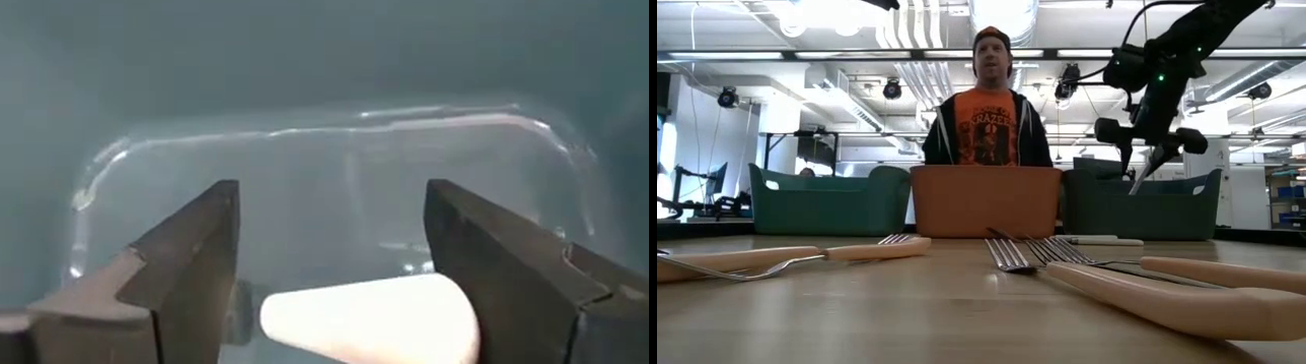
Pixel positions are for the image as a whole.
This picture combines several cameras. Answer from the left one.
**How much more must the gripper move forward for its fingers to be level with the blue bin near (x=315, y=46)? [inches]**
The blue bin near (x=315, y=46): 3.7 inches.

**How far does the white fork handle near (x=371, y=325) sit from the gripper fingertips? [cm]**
2.9 centimeters.

